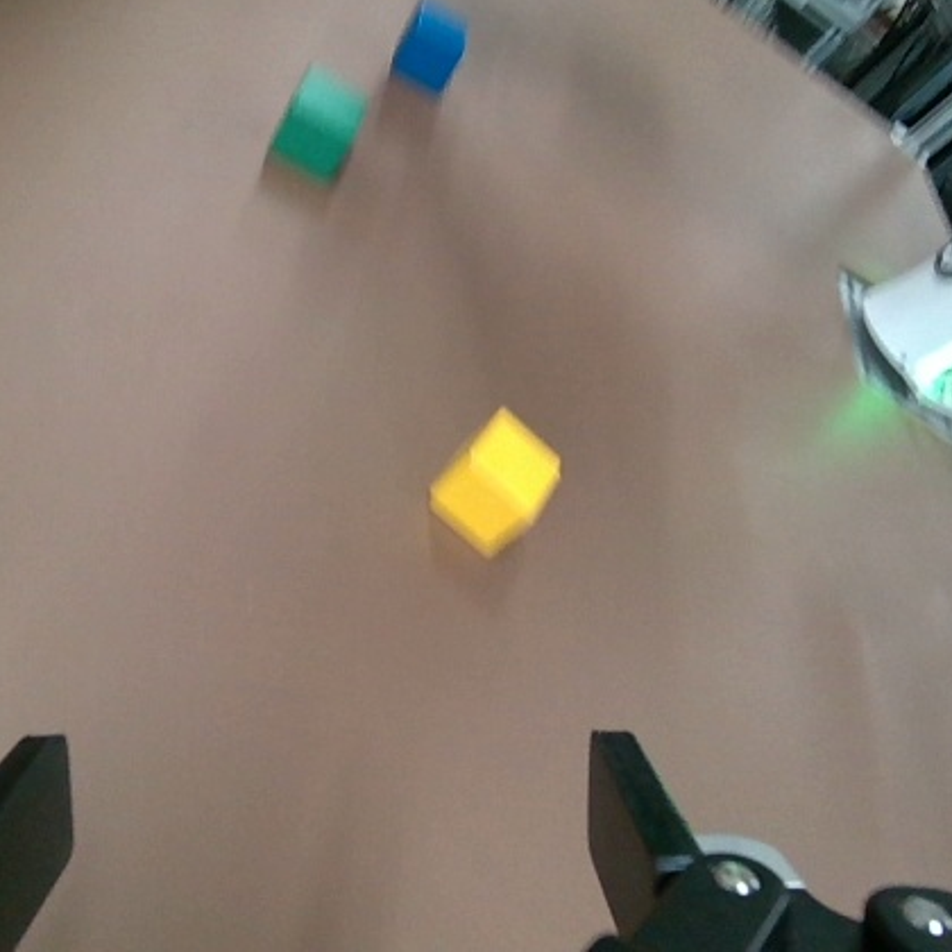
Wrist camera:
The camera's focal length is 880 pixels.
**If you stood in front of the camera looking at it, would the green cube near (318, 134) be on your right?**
yes

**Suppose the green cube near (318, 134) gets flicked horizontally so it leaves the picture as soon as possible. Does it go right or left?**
left

